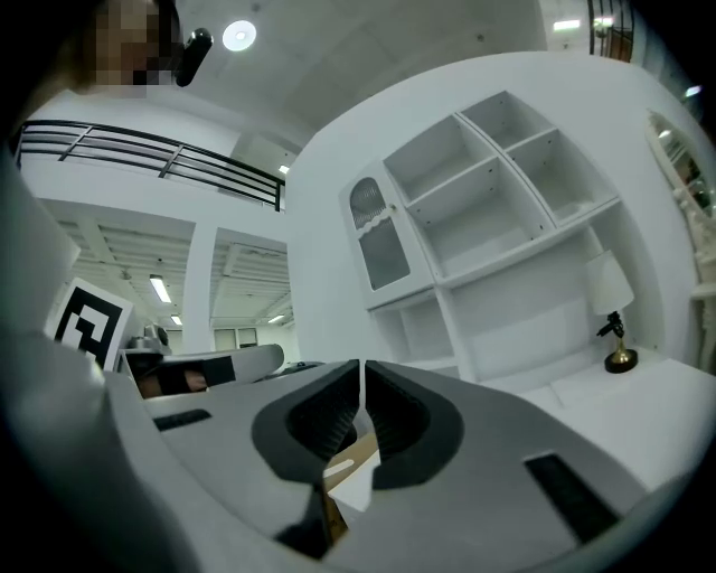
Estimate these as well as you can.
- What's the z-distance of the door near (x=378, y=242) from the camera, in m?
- 0.655m
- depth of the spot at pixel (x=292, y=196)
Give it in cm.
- 193.0cm
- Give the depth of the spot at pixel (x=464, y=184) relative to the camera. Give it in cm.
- 50.3cm
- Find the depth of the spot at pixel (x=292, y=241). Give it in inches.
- 69.0in
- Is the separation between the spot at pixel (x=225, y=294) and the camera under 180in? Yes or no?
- Yes
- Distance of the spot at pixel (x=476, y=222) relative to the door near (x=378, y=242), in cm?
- 44.1cm
